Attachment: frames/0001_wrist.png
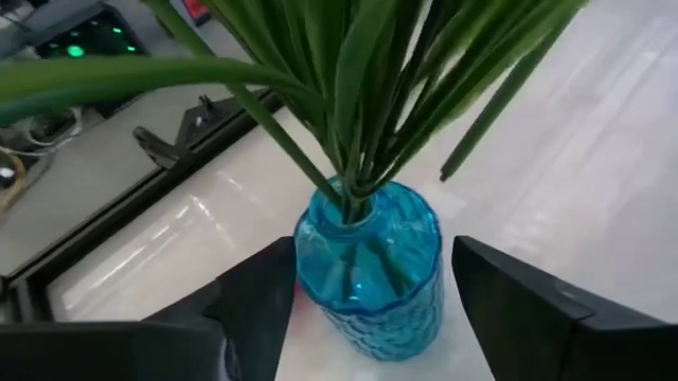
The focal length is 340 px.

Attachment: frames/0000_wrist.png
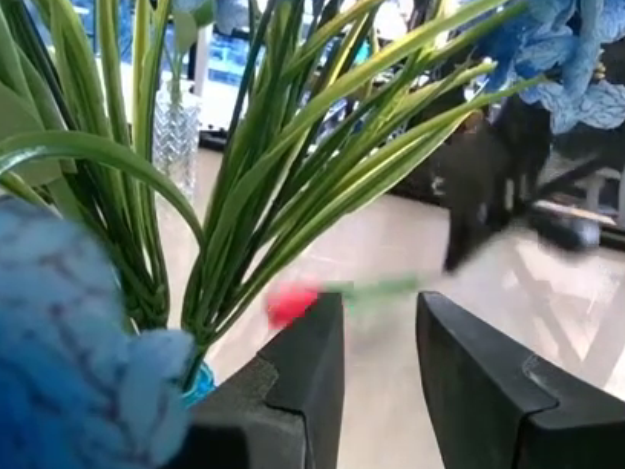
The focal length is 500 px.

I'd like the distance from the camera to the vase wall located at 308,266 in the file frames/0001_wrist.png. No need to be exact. Estimated at 5 inches.
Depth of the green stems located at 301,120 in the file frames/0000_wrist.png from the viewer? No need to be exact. Somewhere near 5 inches.
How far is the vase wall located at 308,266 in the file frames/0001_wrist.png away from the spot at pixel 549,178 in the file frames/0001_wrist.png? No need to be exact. approx 8 inches
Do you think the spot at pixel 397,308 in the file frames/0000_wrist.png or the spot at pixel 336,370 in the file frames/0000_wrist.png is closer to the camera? The spot at pixel 336,370 in the file frames/0000_wrist.png is closest.
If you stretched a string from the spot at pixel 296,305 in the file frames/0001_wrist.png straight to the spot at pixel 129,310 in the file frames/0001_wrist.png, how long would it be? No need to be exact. 5 inches or so.
